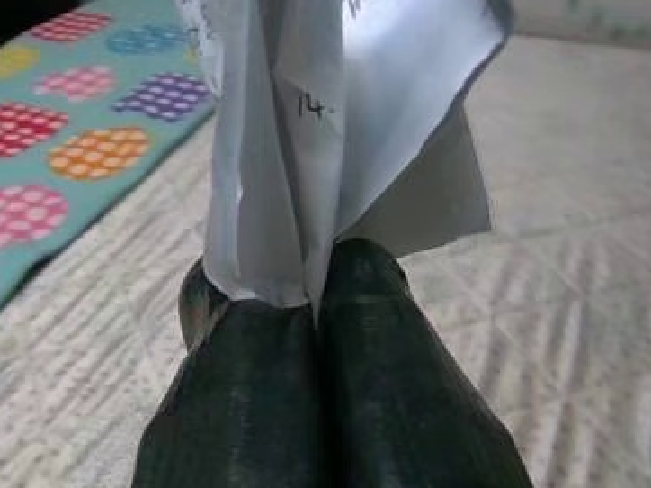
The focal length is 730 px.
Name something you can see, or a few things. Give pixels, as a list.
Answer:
- crumpled printed paper [322, 27]

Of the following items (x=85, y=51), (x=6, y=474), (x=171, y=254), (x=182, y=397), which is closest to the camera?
(x=182, y=397)

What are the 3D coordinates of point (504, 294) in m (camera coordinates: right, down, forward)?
(0.156, 0.045, 0.671)

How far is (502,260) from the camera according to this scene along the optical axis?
713 mm

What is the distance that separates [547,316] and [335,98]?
0.601m

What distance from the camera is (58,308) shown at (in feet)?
2.088

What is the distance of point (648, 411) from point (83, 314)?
0.460m

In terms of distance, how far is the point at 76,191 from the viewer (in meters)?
0.794

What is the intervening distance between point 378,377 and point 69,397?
540mm

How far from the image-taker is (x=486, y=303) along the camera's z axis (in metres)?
0.661

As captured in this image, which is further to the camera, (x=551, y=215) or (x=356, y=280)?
(x=551, y=215)

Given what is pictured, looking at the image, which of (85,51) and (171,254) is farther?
(85,51)

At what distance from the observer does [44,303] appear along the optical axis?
2.108 ft

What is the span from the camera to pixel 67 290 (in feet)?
2.158

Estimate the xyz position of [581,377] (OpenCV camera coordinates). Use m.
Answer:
(0.196, 0.103, 0.593)

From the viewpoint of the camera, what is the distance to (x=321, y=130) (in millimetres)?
84

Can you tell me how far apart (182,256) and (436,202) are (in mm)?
623

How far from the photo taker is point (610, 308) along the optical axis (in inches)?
26.01
